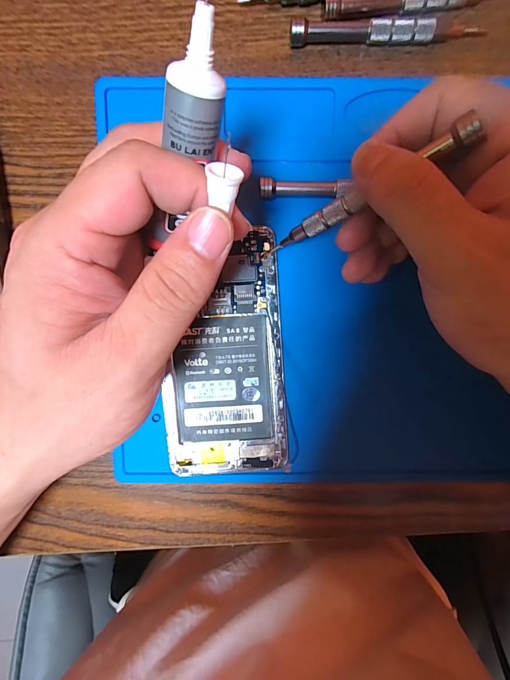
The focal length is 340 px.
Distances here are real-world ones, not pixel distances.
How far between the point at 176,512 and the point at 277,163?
8.54 inches

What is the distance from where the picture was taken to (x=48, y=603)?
43.4cm

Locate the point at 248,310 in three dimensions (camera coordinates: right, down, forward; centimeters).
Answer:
(-0.3, -1.7, 19.1)

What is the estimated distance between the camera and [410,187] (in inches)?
4.51

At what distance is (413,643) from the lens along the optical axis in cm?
25.8

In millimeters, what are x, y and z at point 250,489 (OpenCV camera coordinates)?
(-3, 94, 213)

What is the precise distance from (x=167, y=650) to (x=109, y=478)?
0.129 meters

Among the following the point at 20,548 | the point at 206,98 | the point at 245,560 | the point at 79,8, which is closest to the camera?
the point at 206,98

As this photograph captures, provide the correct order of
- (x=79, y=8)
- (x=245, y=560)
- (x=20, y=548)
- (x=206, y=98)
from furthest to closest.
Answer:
1. (x=245, y=560)
2. (x=20, y=548)
3. (x=79, y=8)
4. (x=206, y=98)

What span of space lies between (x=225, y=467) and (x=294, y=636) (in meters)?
0.159

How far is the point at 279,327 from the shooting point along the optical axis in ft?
0.643

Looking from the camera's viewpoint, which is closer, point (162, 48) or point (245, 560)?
point (162, 48)

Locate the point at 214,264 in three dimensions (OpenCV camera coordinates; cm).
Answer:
(-1.4, -2.6, 11.5)

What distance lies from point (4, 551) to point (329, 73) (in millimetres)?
342

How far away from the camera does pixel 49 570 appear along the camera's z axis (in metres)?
0.443

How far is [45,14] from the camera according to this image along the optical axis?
18.0 cm

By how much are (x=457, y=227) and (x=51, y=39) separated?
0.741 feet

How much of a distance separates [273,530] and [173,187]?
0.670 feet

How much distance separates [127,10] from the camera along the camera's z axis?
180mm

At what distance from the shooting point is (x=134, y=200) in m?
0.108

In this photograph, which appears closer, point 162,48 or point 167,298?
point 167,298

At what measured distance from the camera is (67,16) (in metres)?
0.180
